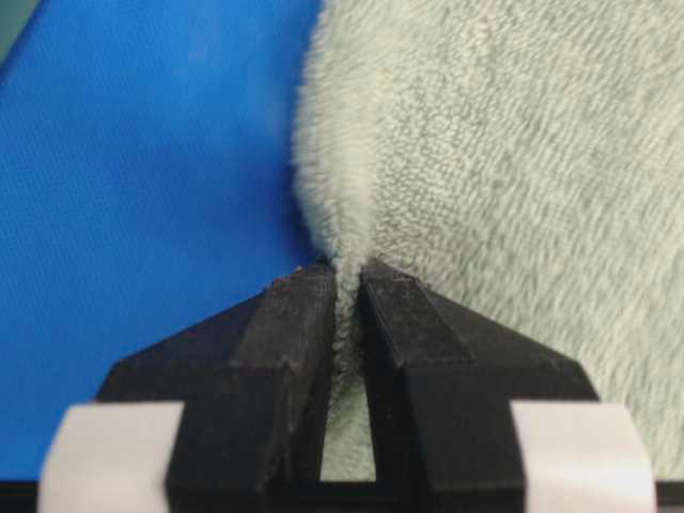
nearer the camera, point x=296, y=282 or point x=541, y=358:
point x=541, y=358
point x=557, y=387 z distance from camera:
8.2 centimeters
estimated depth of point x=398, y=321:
11.3 centimeters
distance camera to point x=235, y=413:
7.6 centimeters
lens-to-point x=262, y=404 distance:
7.7 centimeters
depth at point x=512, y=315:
15.9 centimeters
